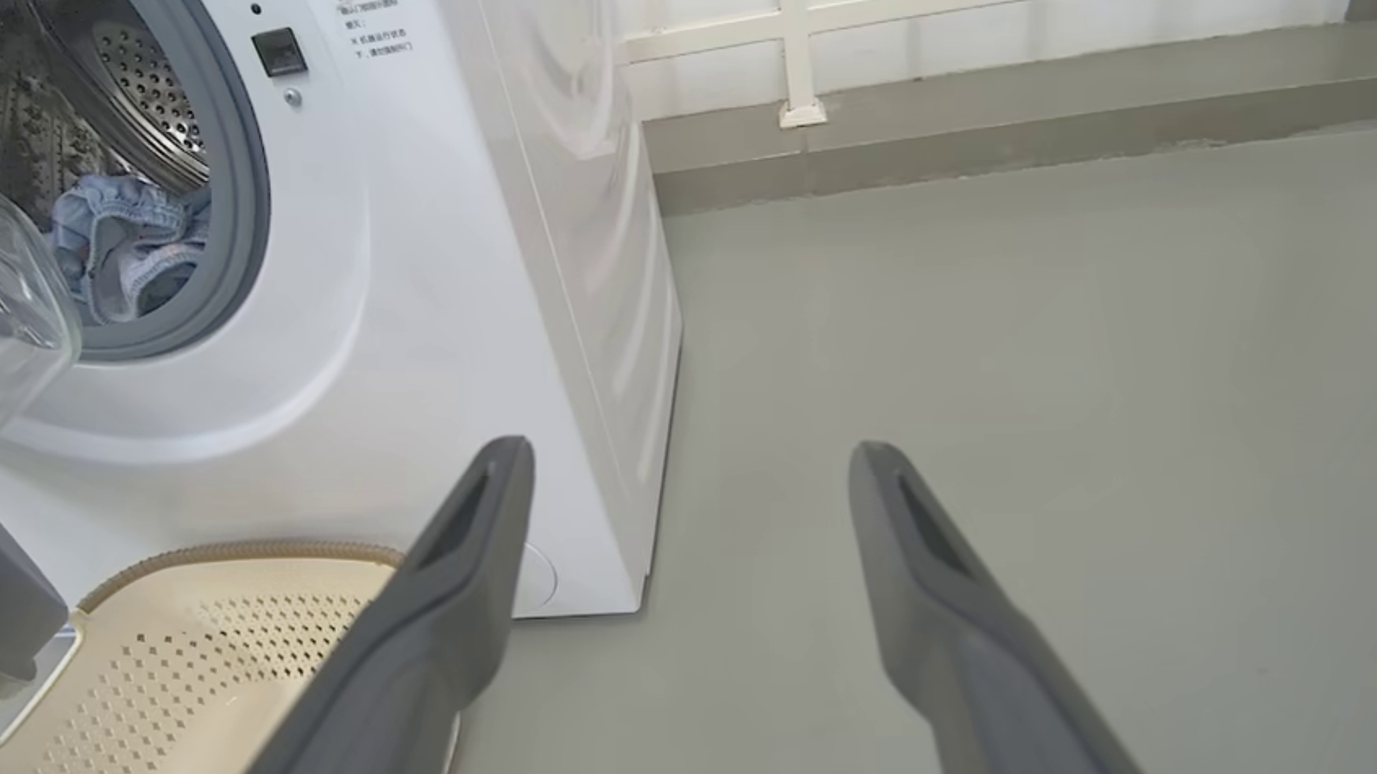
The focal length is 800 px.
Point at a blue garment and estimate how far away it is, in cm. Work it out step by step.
Pixel: (126, 237)
Edges: (123, 322), (131, 178)
Size in the image = sqrt((131 - 123)**2 + (322 - 178)**2) = 144 px
True size ~ 9.3 cm
Distance from the camera = focal length * true size / size in the image = 800 * 9.3 / 144 = 51.7 cm
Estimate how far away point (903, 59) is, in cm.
119.3
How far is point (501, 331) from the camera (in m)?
0.454
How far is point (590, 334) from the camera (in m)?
0.535
